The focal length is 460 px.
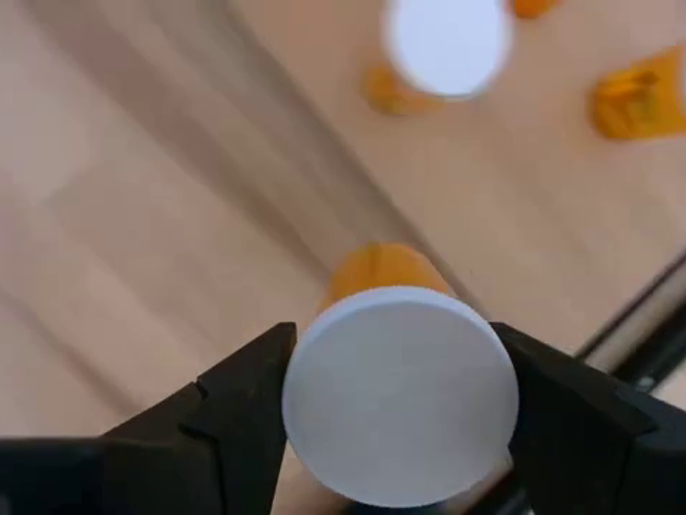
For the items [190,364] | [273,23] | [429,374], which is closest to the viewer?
[429,374]

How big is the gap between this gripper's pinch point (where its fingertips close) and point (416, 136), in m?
0.15

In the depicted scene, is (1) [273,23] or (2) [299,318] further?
(2) [299,318]

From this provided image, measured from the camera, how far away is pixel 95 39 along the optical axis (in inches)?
9.72

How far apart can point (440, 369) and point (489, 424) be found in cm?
1.5

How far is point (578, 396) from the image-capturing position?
68 millimetres

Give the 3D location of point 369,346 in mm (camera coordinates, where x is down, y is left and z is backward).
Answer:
(16, -5, -84)

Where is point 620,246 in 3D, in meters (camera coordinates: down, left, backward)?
(-0.006, -0.158, -0.257)

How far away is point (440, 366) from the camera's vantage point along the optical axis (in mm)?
84

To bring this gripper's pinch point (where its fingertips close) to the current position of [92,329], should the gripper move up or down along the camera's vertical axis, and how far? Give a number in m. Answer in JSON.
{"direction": "down", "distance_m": 0.021}

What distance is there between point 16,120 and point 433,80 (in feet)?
0.72

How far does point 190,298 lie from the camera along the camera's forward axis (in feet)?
0.88

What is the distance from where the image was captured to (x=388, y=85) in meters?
0.20

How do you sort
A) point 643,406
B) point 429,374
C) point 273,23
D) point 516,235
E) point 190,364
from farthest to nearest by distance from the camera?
point 190,364
point 516,235
point 273,23
point 429,374
point 643,406

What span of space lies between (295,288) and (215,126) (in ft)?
0.34

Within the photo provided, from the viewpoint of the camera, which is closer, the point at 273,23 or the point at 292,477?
the point at 273,23

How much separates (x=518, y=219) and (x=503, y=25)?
0.11 m

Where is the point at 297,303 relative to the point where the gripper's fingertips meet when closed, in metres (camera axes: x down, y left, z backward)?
(0.009, 0.040, -0.171)

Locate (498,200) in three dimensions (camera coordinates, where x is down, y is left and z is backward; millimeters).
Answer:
(-30, -83, -244)

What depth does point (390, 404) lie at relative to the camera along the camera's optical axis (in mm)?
86

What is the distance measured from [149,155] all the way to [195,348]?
0.11 metres

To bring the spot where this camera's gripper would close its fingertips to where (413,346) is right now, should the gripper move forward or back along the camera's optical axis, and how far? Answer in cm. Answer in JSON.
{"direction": "back", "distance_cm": 2.5}

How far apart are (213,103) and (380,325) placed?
0.22 m

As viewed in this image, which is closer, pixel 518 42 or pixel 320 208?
pixel 518 42

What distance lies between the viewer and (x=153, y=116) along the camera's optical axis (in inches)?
10.06

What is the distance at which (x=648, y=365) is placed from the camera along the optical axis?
308 millimetres

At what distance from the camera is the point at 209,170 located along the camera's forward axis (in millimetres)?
263
